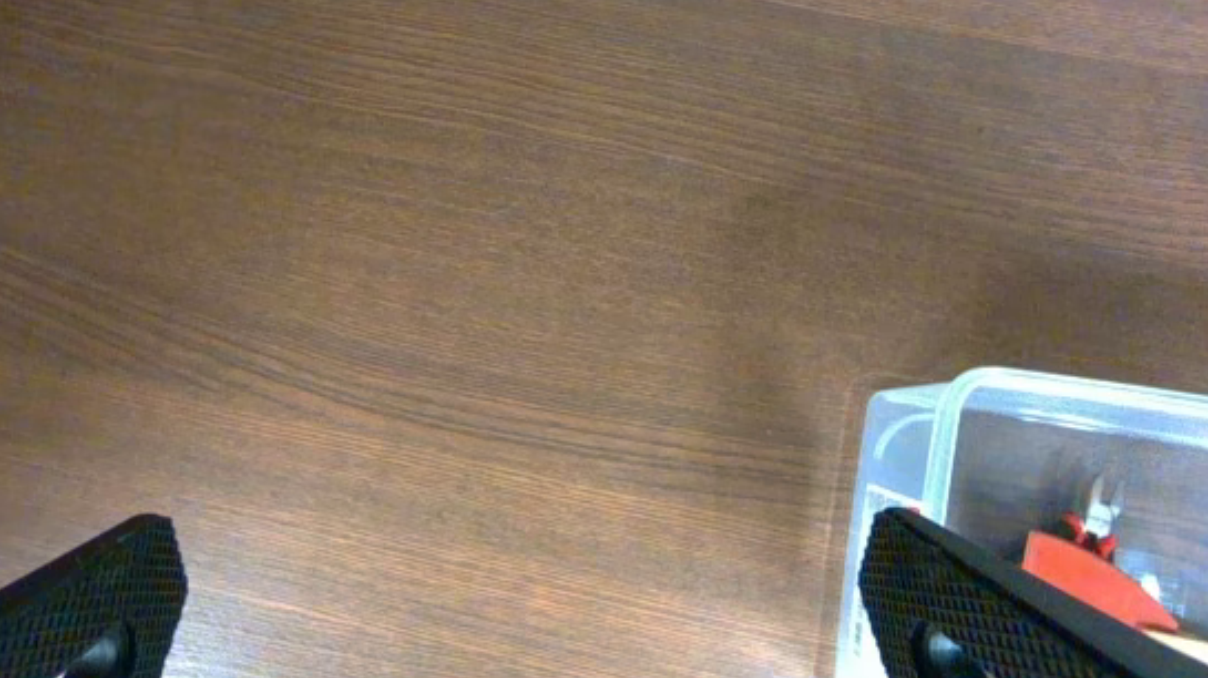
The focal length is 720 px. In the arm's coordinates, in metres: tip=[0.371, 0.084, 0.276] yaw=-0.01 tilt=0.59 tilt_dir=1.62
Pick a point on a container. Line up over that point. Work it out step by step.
Container: pixel (985, 446)
Where the gripper would land: (545, 433)
Error right in the picture ≈ 0.229 m
Error up in the picture ≈ -0.006 m
Picture right, in the arm's axes = (cos(yaw), sin(yaw)) = (cos(-0.01), sin(-0.01)) = (1.000, -0.010)
Picture up, in the arm's axes = (-sin(yaw), cos(yaw)) = (0.010, 1.000)
Move = error right × picture right + error up × picture up = 0.229 × (1.000, -0.010) + (-0.006) × (0.010, 1.000) = (0.229, -0.008) m
Target = tip + move = (0.371, 0.084) + (0.229, -0.008) = (0.600, 0.076) m
Distance to move = √(0.229² + (-0.008)²) = 0.229 m
Lined up to begin with (within 0.02 m)? 0.229 ≥ 0.02, so no
